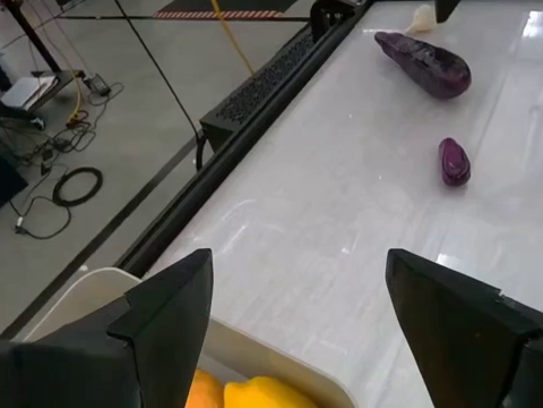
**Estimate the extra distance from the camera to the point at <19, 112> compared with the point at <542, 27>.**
Approx. 203.0 cm.

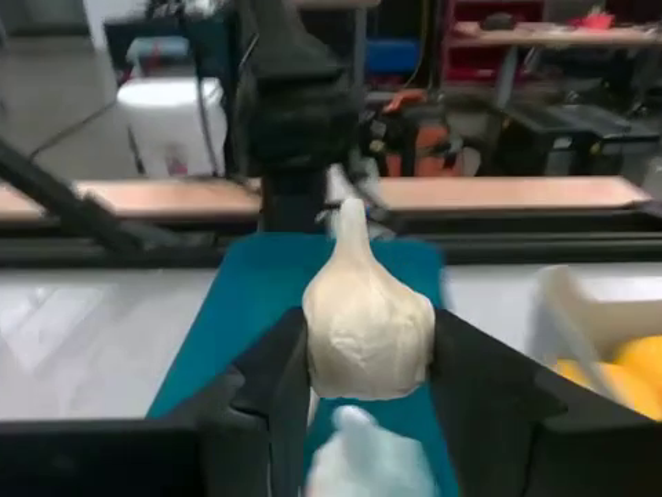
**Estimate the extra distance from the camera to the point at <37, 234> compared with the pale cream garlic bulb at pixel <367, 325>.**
Approx. 29.6 cm.

